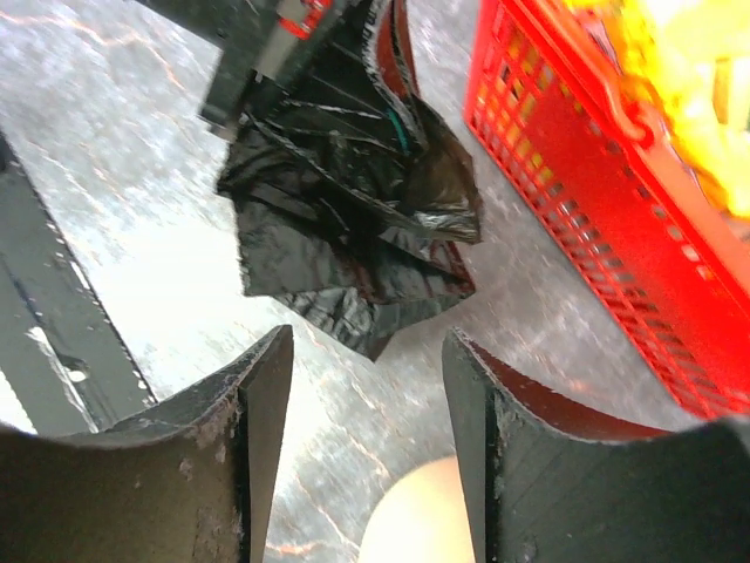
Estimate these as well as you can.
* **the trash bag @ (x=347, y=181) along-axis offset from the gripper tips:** 8.9 cm.
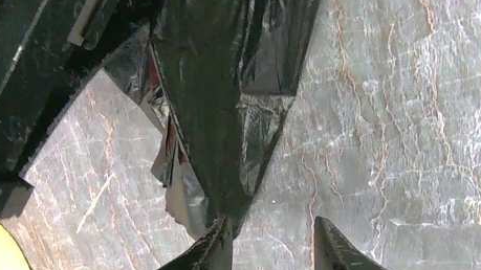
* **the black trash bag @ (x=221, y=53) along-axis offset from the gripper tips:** 6.0 cm.
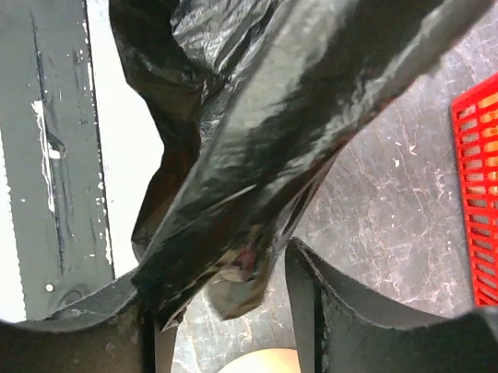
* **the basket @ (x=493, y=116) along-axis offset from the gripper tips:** 20.0 cm.
